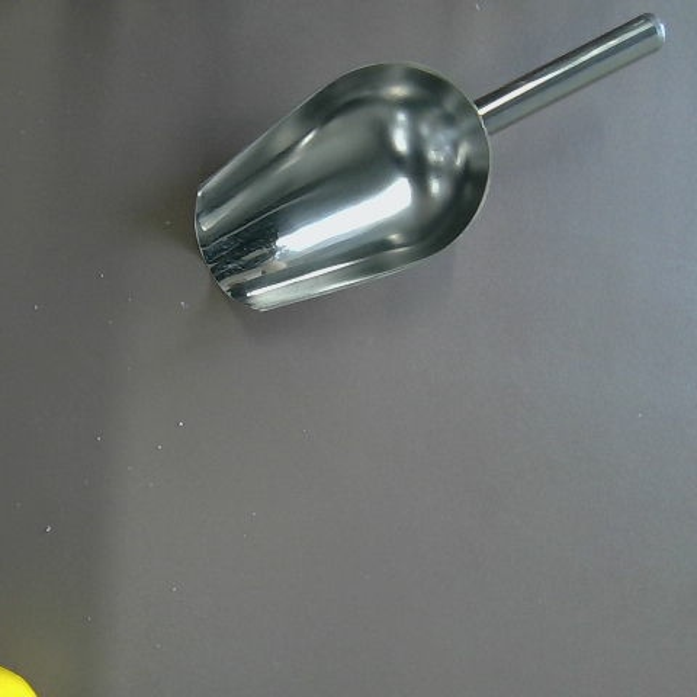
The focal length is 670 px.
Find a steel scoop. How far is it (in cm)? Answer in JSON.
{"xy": [347, 189], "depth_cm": 33.0}
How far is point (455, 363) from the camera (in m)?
0.36
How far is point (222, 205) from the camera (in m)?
0.34
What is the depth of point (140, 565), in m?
0.35
